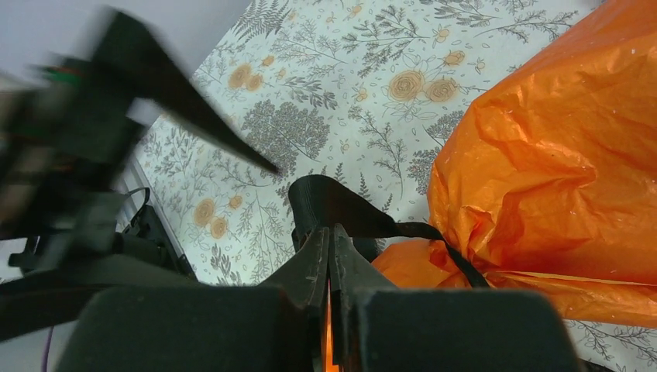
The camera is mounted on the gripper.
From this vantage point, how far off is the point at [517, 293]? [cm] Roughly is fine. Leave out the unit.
3
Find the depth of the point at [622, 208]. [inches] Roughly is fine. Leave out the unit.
7
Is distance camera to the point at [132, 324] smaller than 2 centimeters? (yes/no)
no
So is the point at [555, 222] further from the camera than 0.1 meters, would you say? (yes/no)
yes
